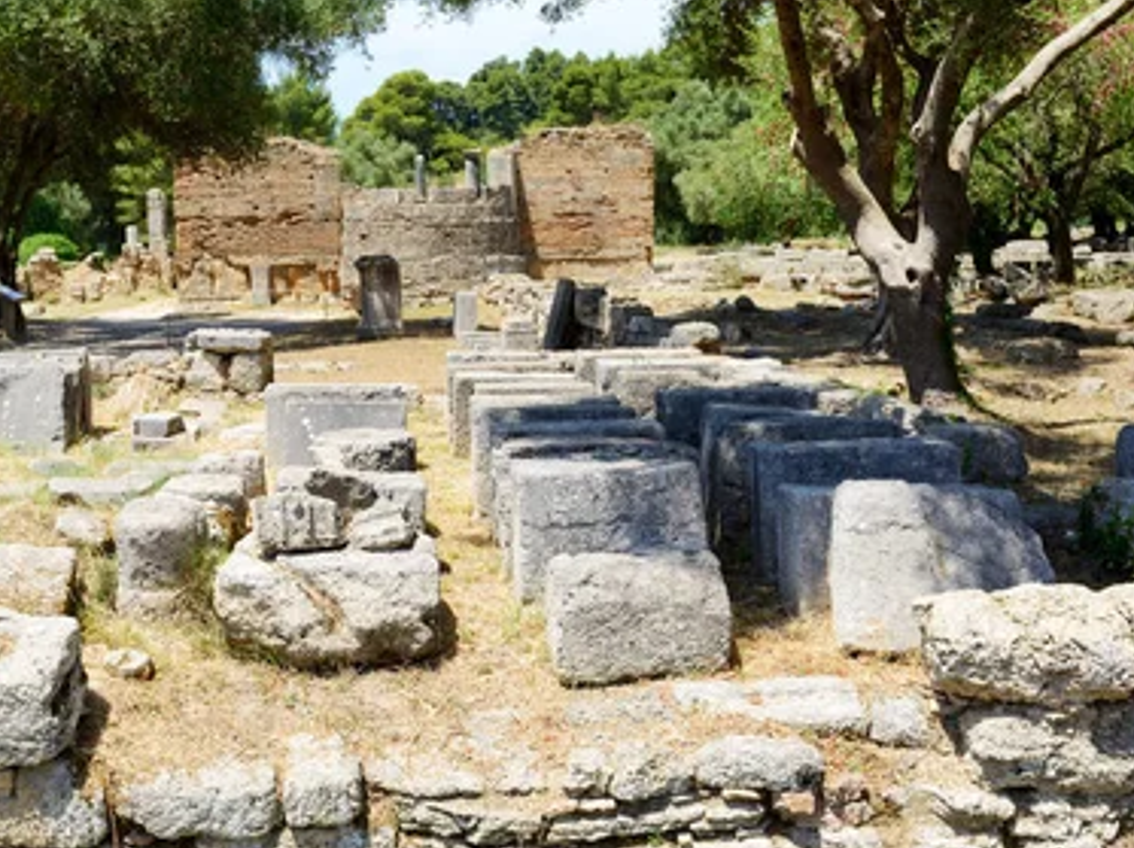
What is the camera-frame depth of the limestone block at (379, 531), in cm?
604.7
